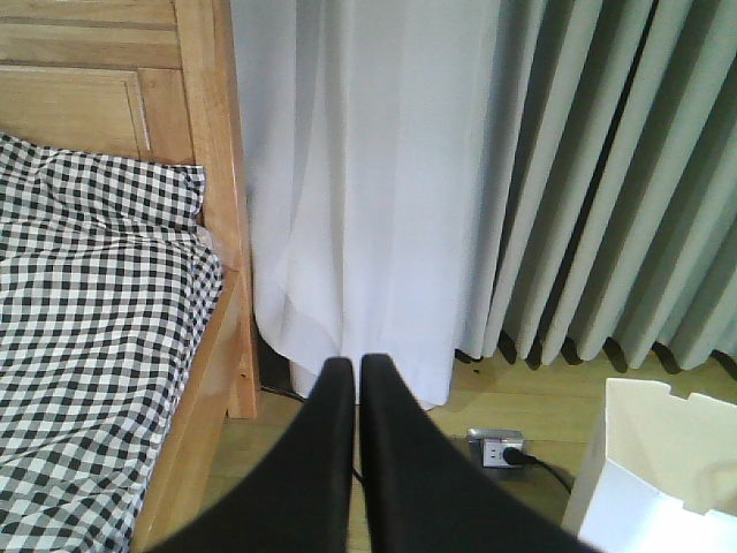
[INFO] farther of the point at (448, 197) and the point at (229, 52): point at (448, 197)
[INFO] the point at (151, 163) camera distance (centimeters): 91.0
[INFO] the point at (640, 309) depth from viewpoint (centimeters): 135.5
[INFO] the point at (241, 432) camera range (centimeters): 123.8
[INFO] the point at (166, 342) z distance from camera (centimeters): 71.3
